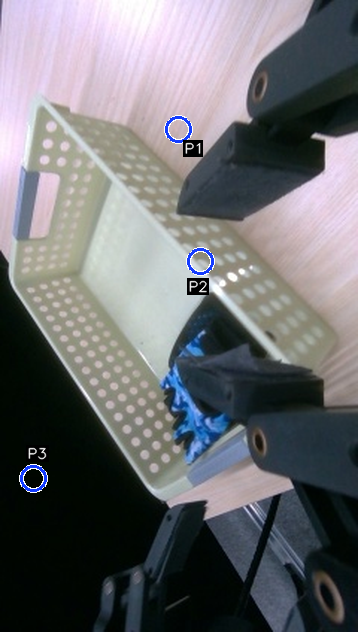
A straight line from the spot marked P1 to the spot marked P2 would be 13.8 cm long.
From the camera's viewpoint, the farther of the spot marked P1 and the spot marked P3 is the spot marked P3.
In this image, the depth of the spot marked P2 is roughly 20.1 cm.
